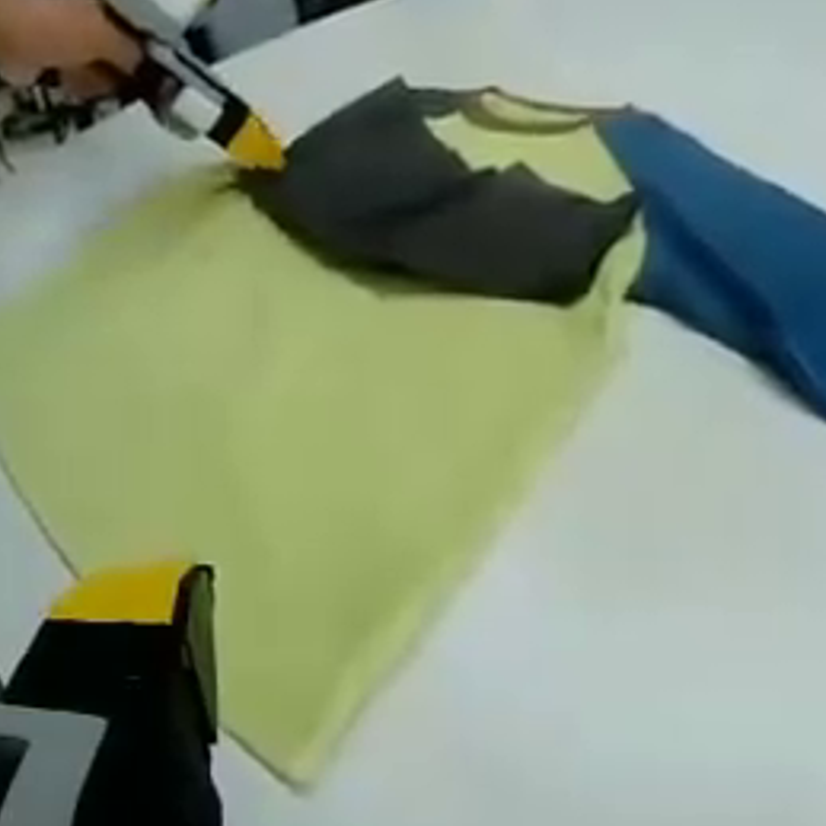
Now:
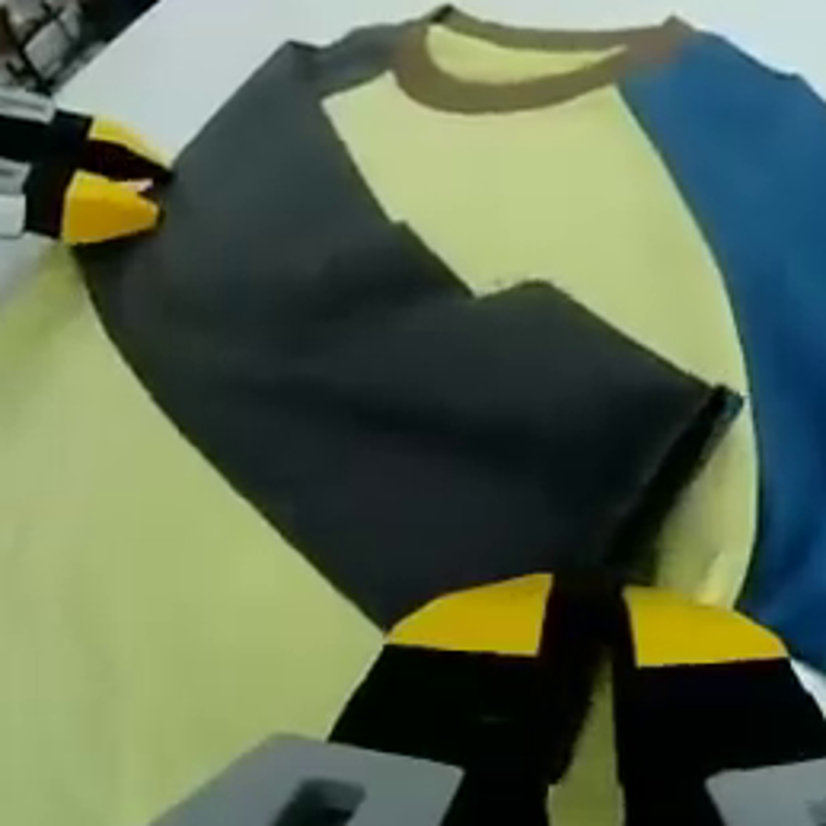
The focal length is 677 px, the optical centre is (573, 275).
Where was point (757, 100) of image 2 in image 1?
[667, 140]
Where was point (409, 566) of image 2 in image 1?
[481, 260]
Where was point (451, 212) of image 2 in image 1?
[500, 166]
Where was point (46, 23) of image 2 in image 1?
hidden
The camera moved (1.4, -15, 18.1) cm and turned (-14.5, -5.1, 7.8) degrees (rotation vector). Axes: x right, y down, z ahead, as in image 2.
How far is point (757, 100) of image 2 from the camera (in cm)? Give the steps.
Match in image 1: (667, 140)
Lens distortion: too large to triangulate
Estimated depth ≈ 22.0 cm
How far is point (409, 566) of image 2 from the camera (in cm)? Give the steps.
Match in image 1: (481, 260)
Lens distortion: too large to triangulate
Estimated depth ≈ 13.8 cm
